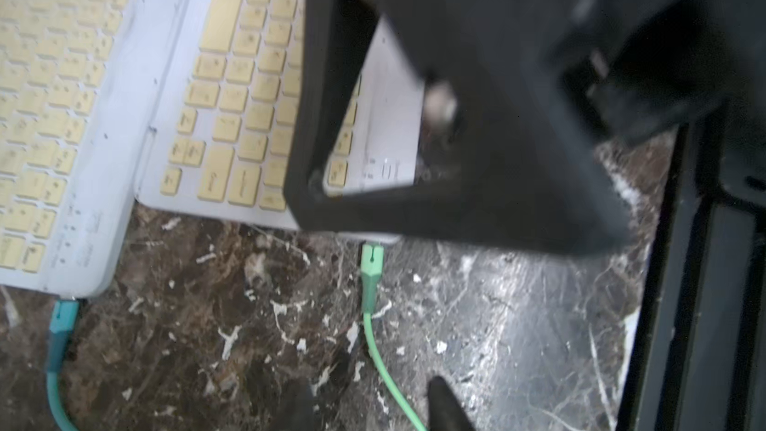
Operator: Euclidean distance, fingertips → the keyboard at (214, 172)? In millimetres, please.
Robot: 132 mm
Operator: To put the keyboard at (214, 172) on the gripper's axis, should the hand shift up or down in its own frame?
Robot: up
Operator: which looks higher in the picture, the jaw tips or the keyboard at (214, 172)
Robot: the keyboard at (214, 172)
